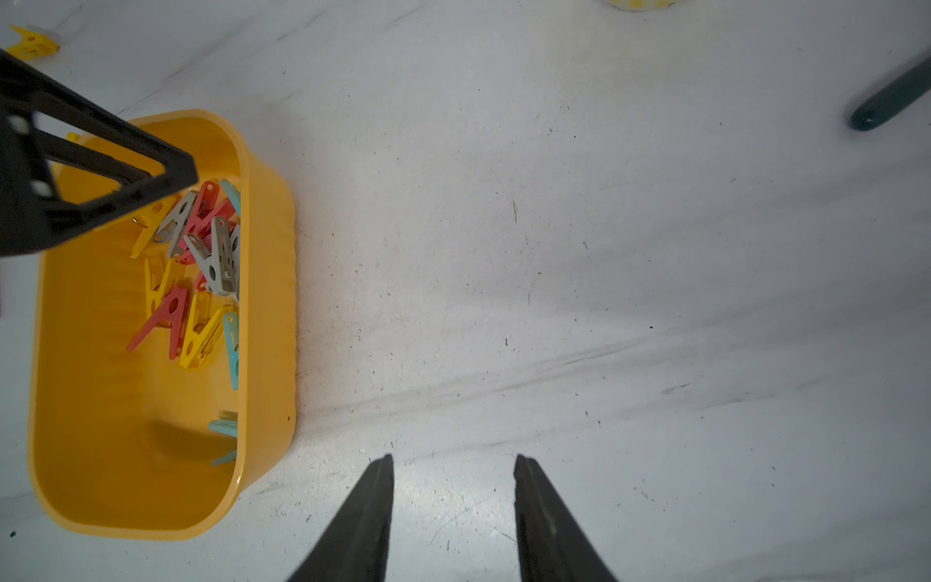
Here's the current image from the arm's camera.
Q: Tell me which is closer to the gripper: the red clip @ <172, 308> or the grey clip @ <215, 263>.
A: The grey clip.
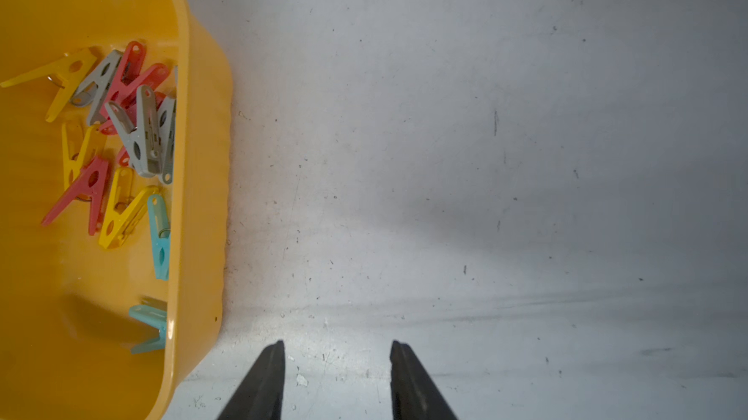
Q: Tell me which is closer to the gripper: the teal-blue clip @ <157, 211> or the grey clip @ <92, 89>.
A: The teal-blue clip.
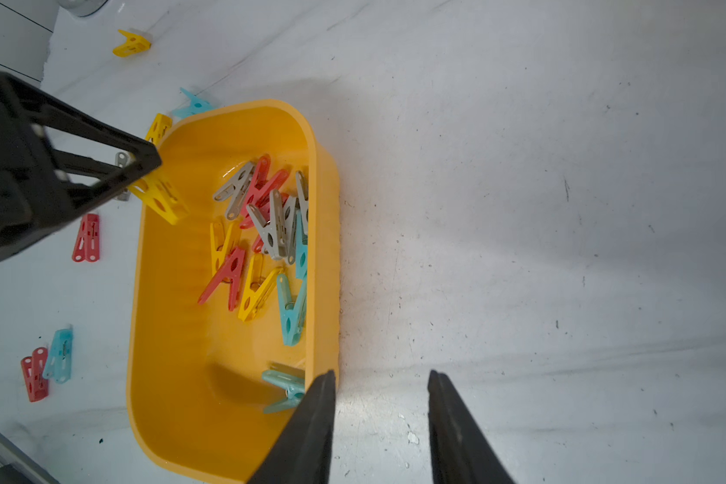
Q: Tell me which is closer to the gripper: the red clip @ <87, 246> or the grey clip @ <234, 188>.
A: The grey clip.
